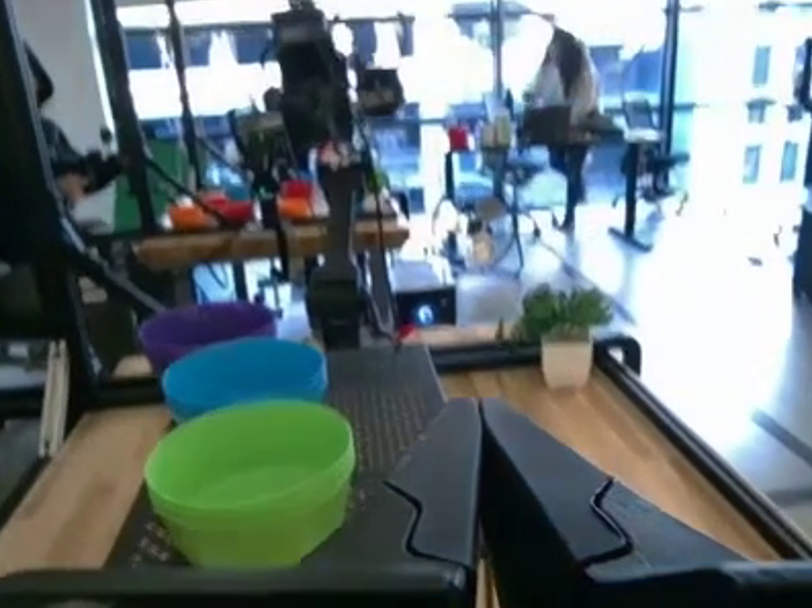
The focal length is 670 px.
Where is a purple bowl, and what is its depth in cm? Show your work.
Position in the image: (193, 326)
Edges: (142, 349), (266, 308)
Apparent size = √((266 - 142)² + (349 - 308)²) = 131 px
Real size ≈ 12.5 cm
Depth = focal length × real size / apparent size = 670 × 12.5 / 131 = 63.9 cm
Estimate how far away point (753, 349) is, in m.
3.114
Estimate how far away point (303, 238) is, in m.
1.830
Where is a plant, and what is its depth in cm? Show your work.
Position in the image: (561, 312)
Edges: (522, 313), (610, 313)
Apparent size = 610 - 522 = 88 px
Real size ≈ 11.3 cm
Depth = focal length × real size / apparent size = 670 × 11.3 / 88 = 86.0 cm
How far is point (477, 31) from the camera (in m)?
4.464
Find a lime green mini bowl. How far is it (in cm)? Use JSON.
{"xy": [252, 467], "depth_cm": 43.6}
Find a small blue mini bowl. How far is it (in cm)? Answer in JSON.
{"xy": [248, 371], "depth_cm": 55.1}
